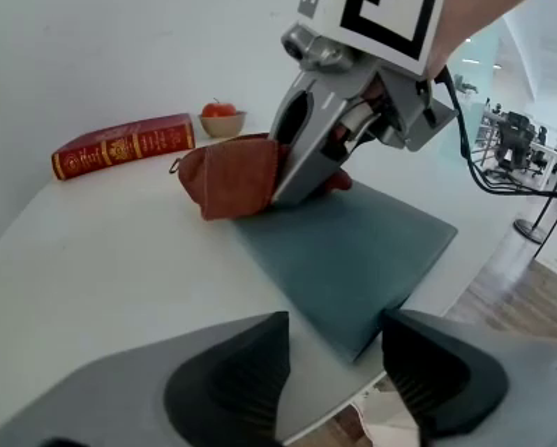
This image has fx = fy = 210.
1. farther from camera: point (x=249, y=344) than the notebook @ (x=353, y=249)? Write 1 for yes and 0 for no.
0
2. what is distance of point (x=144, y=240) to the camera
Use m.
Roughly 0.183m.
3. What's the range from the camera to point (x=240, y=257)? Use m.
Roughly 0.163m.
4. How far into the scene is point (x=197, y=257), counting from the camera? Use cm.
Roughly 16.5cm.
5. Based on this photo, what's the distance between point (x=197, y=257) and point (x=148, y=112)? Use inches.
Roughly 19.6in.
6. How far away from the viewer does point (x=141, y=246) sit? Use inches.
Roughly 7.0in.
